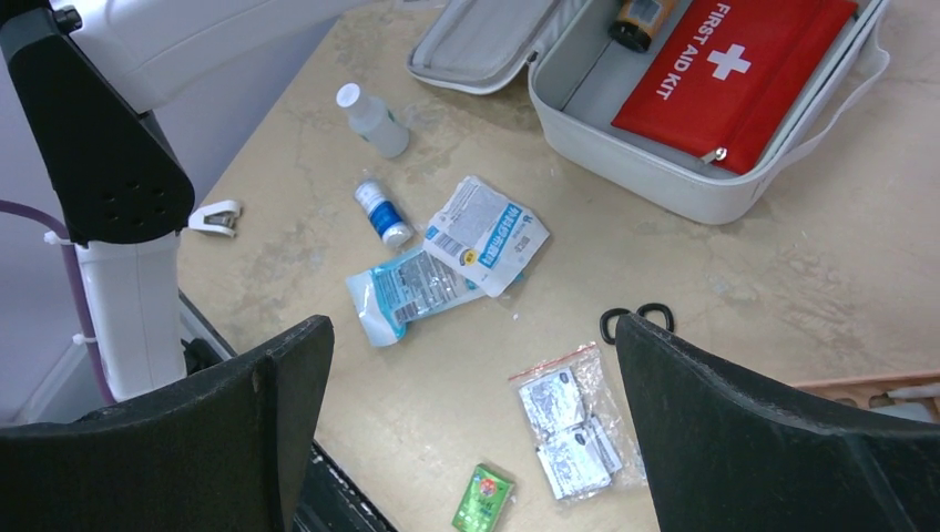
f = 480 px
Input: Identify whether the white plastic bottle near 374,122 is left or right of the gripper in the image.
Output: Left.
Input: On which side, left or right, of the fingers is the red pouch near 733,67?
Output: Right.
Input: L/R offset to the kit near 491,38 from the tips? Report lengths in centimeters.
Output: Right by 1.5cm.
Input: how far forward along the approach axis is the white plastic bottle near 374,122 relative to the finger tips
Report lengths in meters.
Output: 0.371m.
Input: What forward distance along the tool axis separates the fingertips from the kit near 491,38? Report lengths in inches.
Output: 16.2in.
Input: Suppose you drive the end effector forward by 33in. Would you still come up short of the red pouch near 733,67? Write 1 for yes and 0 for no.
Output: 0
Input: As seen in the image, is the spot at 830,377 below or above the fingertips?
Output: Below.
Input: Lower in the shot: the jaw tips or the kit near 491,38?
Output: The jaw tips.
